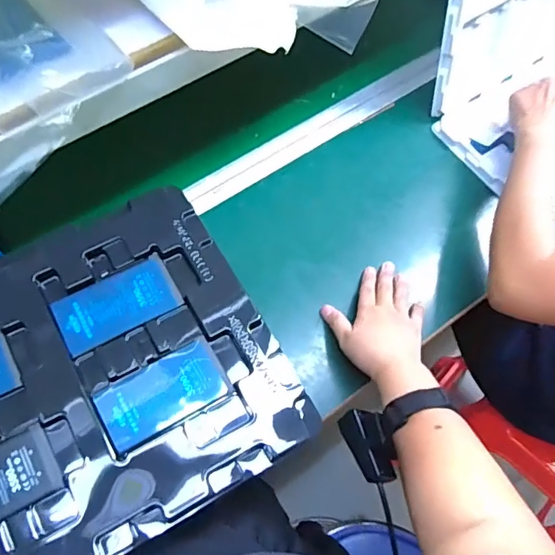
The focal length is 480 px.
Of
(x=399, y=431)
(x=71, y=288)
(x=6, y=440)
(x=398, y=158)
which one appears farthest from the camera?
(x=398, y=158)

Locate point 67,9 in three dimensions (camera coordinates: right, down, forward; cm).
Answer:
(-18.7, -23.2, 41.7)

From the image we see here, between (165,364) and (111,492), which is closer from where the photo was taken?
(111,492)

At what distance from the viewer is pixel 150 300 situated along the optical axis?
1.094ft

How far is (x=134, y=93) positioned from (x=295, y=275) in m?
0.31

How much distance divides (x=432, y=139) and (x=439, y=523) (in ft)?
1.86

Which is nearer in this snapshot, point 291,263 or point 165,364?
point 165,364

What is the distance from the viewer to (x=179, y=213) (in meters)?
0.36

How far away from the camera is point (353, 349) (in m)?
0.53

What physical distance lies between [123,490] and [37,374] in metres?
0.10

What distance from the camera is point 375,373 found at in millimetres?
510

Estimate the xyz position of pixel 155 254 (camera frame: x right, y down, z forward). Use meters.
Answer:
(-0.094, -0.015, 0.350)

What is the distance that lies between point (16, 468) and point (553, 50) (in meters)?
0.95

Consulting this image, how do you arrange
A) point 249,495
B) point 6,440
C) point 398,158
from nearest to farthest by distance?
point 6,440, point 249,495, point 398,158

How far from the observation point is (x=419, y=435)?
418mm

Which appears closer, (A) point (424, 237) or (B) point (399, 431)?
(B) point (399, 431)

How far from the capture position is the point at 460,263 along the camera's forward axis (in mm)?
684

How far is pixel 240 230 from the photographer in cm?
64.5

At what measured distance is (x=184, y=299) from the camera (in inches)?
13.34

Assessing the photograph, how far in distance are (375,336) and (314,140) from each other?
32.7 cm

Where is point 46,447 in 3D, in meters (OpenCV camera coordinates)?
(-0.149, 0.110, 0.281)

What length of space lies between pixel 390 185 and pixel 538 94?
20.5cm

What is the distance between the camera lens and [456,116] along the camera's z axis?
0.76m
